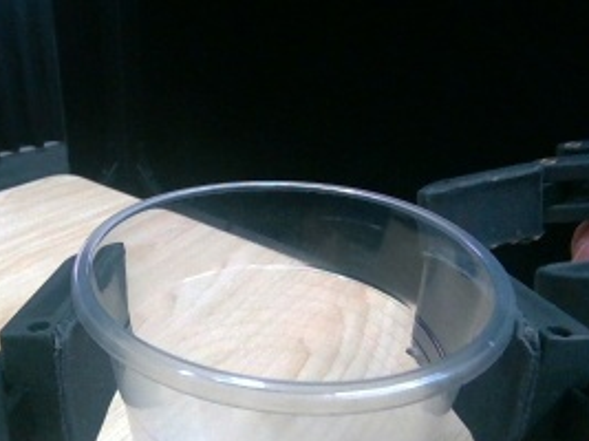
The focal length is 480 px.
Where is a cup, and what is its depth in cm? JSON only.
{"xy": [296, 309], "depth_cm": 14.0}
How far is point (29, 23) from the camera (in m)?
2.13
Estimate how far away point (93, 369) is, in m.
0.08
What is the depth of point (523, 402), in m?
0.07
